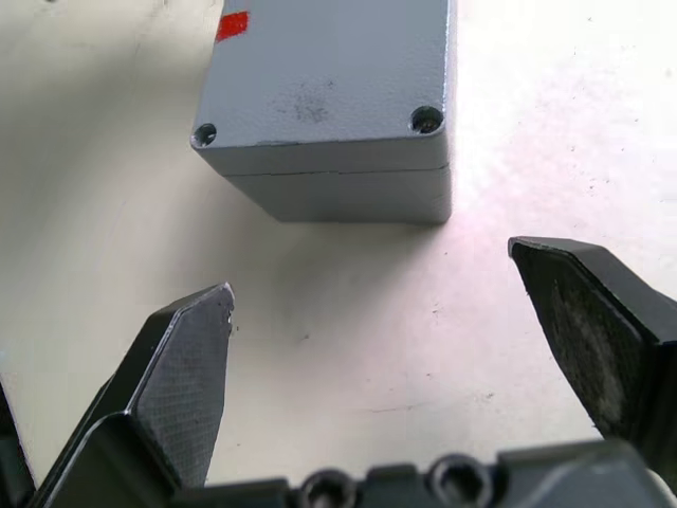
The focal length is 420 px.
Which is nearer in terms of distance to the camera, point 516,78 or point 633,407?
point 633,407

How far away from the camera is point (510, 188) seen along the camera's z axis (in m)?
0.150

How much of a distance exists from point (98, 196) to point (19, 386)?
91mm

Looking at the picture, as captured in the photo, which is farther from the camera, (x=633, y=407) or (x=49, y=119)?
(x=49, y=119)

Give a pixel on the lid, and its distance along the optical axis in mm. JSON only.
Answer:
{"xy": [328, 74], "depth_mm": 109}

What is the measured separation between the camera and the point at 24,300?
18.9 cm

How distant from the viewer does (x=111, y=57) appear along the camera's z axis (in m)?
0.230

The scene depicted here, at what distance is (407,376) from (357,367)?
0.058ft

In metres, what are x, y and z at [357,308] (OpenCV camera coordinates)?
(0.006, 0.020, 0.151)

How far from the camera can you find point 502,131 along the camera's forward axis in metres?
0.157

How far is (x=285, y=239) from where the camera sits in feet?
0.545

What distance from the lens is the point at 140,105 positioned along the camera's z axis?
0.213m

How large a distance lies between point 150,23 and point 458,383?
0.804ft

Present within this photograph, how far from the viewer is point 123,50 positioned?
9.03 inches

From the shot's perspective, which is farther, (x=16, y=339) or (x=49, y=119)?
(x=49, y=119)

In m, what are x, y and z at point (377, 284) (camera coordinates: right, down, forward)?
(0.014, 0.012, 0.152)

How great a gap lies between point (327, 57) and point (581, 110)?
10.3 centimetres

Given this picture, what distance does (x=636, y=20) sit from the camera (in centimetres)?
15.8
